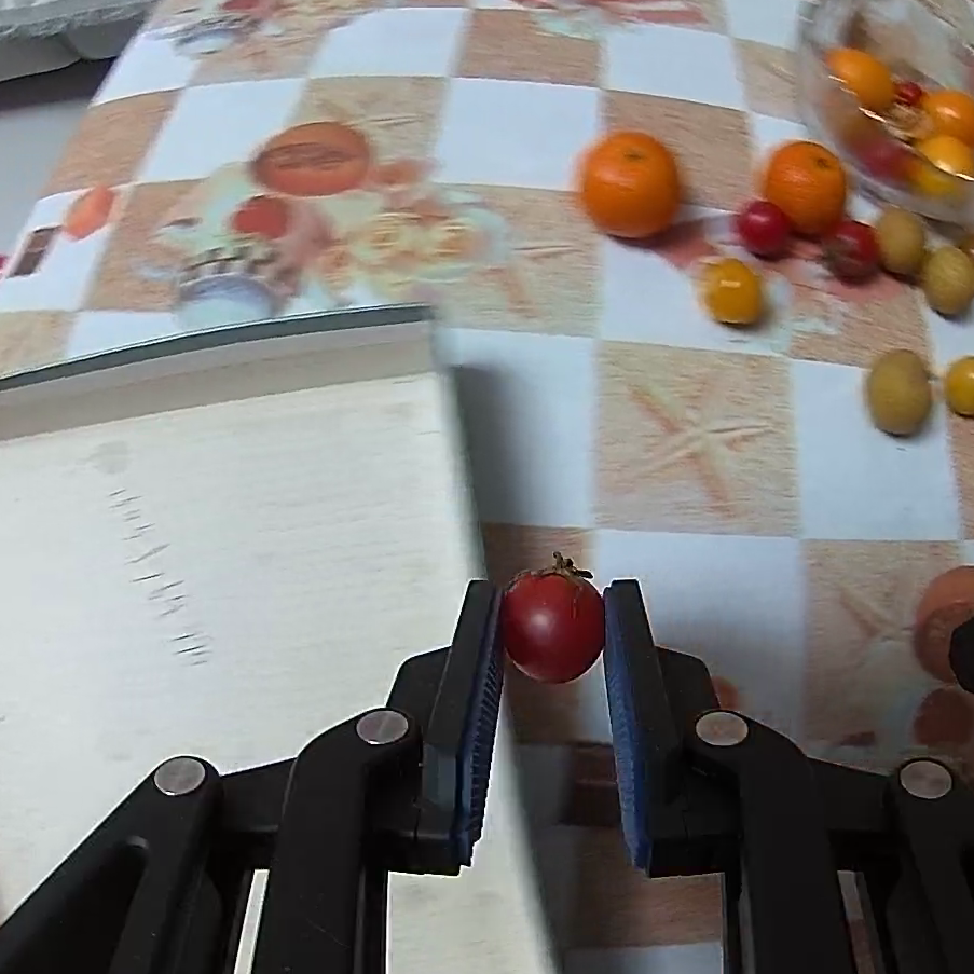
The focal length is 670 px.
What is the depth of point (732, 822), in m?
0.067
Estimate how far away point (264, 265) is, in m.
0.222
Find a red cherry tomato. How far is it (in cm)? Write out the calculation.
Pixel: (550, 609)
Opposite edges: (525, 572), (581, 674)
Span in pixels = √((581 − 525)² + (674 − 572)²) = 116 px
True span ≈ 2.1 cm
Depth = focal length × true span / span in pixels = 670 × 2.1 / 116 = 12.1 cm
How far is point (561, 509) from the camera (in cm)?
19.8
